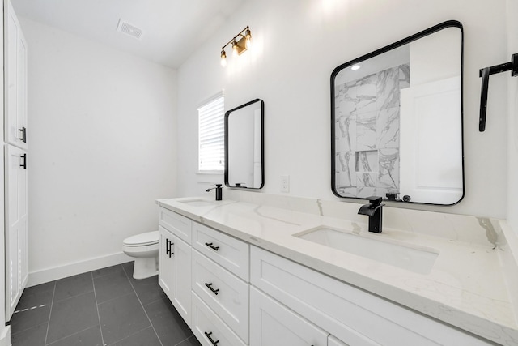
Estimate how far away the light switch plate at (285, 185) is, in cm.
154.4
